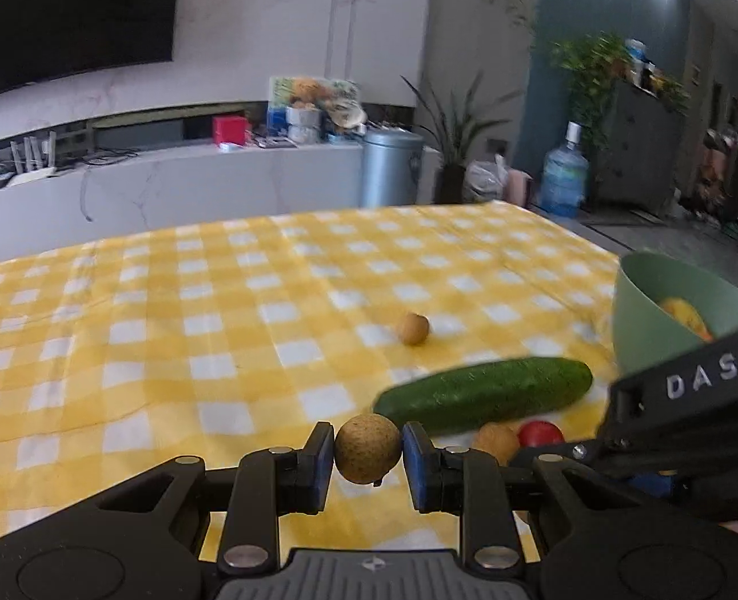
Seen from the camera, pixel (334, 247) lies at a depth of 47cm.
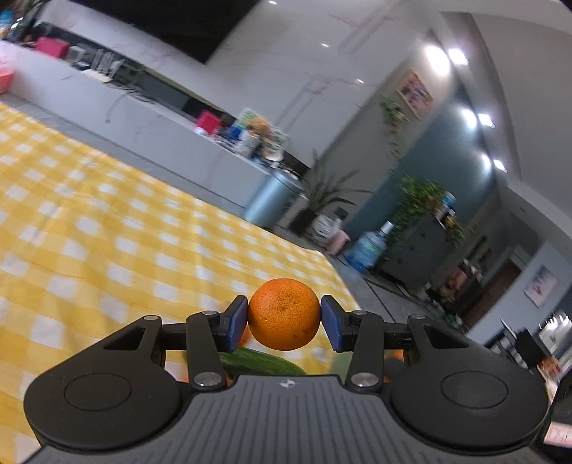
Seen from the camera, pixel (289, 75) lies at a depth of 164cm.
